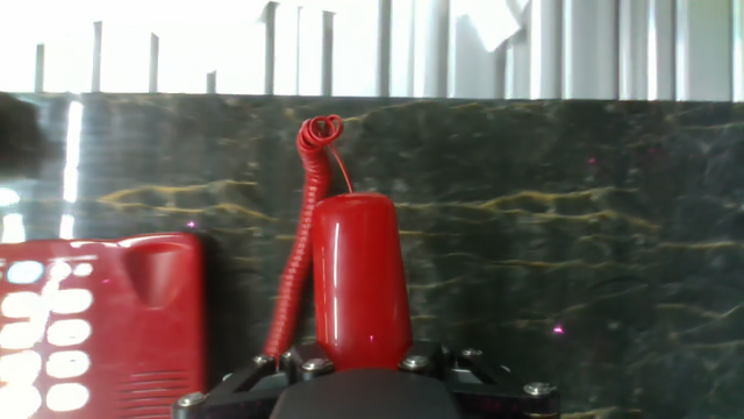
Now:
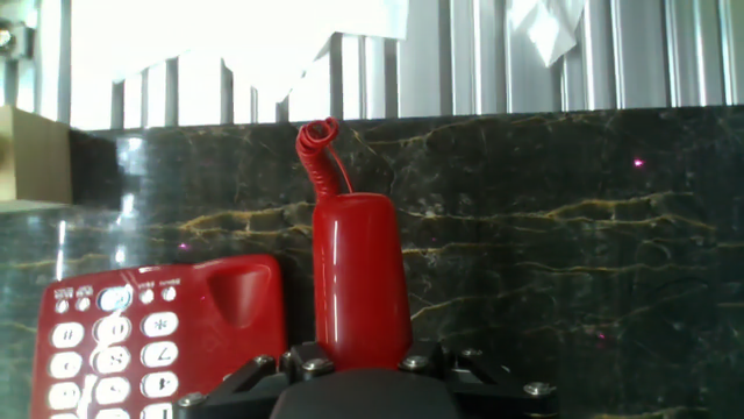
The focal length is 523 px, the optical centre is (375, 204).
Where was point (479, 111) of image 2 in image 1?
[417, 92]
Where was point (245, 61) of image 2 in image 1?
[177, 28]
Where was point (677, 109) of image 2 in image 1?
[623, 103]
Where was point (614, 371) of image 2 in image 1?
[543, 369]
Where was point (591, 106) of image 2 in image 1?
[535, 93]
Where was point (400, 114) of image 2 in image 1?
[334, 91]
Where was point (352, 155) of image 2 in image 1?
[283, 133]
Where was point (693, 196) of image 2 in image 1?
[635, 192]
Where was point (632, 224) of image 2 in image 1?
[571, 218]
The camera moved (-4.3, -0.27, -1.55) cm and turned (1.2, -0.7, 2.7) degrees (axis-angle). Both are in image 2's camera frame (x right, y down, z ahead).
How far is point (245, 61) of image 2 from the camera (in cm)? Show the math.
Match in image 1: (177, 28)
Lens distortion: small
Without the rotation = (177, 28) rotated by (-1.2, 0.7, -2.7) degrees = (178, 50)
Disparity in x = 178 - 245 = -67 px
Pixels from centre = 178 - 375 = -197 px
Depth = (focal length · move right - pixels from centre · move ahead) / disparity = (523 · (-4.3) - (-197) · (-1.55)) / (-67) = (-2248.9 - 305.35) / (-67) = -2554.25 / (-67) = 38.1 cm
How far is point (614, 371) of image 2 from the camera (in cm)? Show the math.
Match in image 1: (543, 369)
Lens distortion: small
Without the rotation = (543, 369) rotated by (-1.2, 0.7, -2.7) degrees = (559, 373)
Disparity in x = 559 - 614 = -55 px
Pixels from centre = 559 - 375 = 184 px
Depth = (focal length · move right - pixels from centre · move ahead) / disparity = (523 · (-4.3) - 184 · (-1.55)) / (-55) = (-2248.9 - (-285.2)) / (-55) = -1963.7 / (-55) = 35.7 cm
